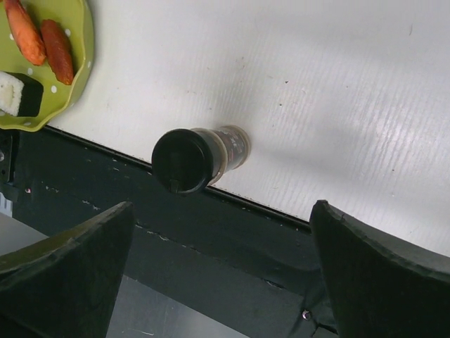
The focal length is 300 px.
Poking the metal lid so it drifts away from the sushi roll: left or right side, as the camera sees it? left
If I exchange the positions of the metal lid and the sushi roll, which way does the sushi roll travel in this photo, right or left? right
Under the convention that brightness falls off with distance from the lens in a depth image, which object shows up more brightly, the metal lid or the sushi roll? the metal lid
